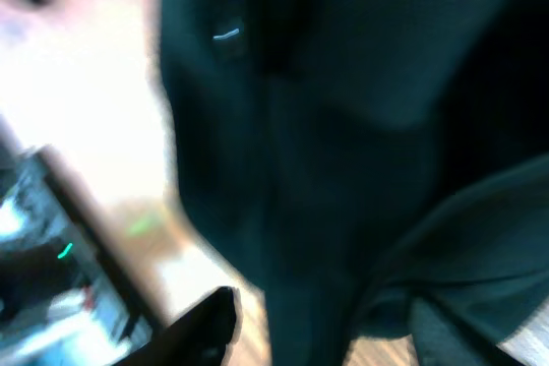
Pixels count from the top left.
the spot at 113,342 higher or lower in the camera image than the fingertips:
Lower.
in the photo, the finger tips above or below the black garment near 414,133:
Below.
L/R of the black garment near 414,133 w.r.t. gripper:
Right.
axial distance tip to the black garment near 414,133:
70 mm.
